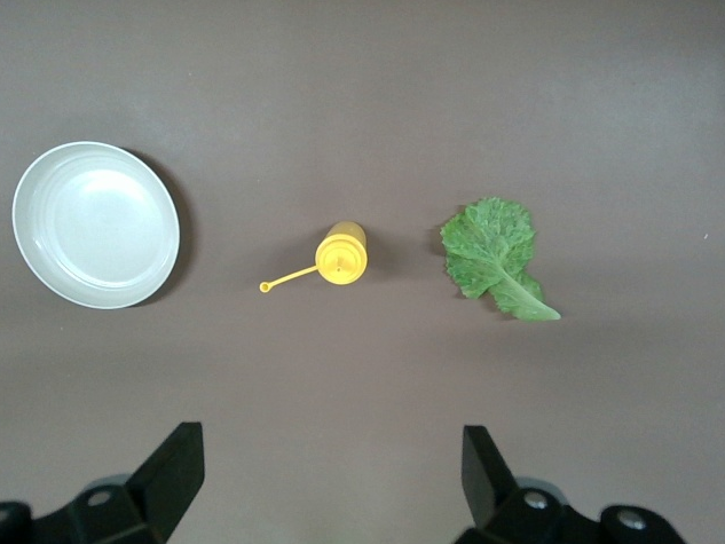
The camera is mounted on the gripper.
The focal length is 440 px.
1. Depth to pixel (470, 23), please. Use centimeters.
Pixel (470, 23) sits 49.7 cm from the camera.
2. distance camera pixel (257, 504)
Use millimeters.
From where the picture was taken, pixel (257, 504) is about 625 mm away.
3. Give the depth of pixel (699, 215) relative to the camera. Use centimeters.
The estimated depth of pixel (699, 215) from the camera is 53.5 cm.
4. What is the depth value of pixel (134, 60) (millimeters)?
The distance from the camera to pixel (134, 60) is 511 mm.
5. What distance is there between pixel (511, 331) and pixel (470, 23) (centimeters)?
The 3D distance between pixel (511, 331) and pixel (470, 23) comes to 37.1 cm.
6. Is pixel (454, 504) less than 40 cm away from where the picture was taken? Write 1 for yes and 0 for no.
0
